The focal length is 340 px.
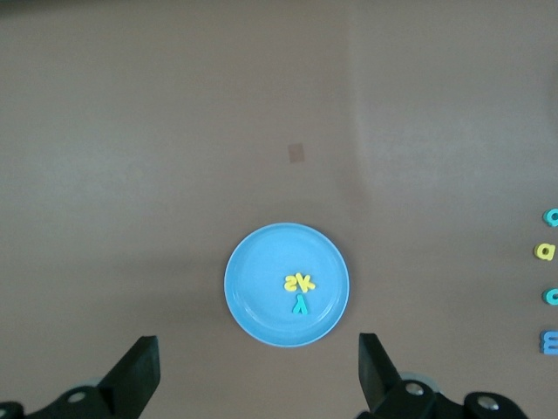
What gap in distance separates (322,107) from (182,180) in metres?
0.26

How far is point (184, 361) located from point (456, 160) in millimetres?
559

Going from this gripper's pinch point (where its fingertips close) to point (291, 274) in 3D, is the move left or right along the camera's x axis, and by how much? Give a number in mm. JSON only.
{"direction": "right", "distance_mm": 26}

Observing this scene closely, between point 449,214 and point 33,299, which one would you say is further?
point 33,299

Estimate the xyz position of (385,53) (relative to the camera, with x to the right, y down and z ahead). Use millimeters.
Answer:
(165, -253, 532)

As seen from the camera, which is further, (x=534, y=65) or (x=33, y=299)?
(x=33, y=299)

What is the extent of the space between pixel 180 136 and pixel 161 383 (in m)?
0.42

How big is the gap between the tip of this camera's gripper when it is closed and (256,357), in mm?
441

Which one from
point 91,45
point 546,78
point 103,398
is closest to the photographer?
point 103,398

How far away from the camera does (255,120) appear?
0.55 m

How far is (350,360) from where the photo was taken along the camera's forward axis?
1.818ft

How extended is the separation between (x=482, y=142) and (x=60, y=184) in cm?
70.3

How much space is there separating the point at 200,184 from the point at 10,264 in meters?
0.37

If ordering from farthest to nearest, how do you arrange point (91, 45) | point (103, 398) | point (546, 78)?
point (91, 45)
point (546, 78)
point (103, 398)

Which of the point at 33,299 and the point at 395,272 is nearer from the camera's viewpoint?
the point at 395,272

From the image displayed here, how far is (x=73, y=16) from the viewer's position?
56.6cm

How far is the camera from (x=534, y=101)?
20.41 inches

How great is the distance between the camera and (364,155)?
21.29 inches

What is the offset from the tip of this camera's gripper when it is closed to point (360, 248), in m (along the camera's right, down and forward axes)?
(0.138, -0.006, 0.382)

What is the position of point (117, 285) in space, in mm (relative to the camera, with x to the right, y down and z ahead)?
(-284, 125, 579)

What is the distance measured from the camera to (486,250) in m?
0.53

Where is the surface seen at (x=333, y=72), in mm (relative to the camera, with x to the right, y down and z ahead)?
(83, -225, 539)

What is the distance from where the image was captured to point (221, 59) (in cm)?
55.1

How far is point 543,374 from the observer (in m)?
0.53

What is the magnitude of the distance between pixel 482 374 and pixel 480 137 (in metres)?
0.38

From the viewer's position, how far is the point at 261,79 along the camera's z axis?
1.797 ft

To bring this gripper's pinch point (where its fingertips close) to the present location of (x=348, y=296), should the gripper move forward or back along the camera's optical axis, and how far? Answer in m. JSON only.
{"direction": "forward", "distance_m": 0.362}
